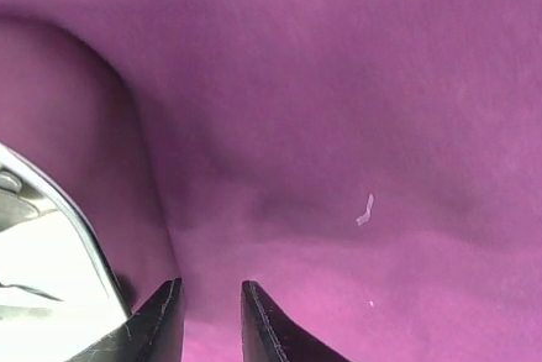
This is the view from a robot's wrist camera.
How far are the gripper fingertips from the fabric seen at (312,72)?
about 7.2 centimetres
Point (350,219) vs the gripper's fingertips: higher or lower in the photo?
higher
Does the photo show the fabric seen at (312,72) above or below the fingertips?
above
